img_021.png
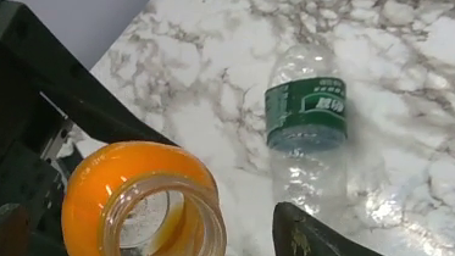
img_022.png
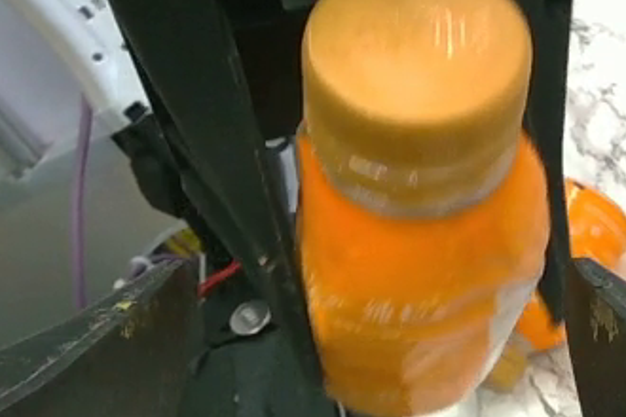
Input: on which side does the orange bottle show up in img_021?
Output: left
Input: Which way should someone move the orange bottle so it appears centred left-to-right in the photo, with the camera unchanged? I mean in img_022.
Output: left
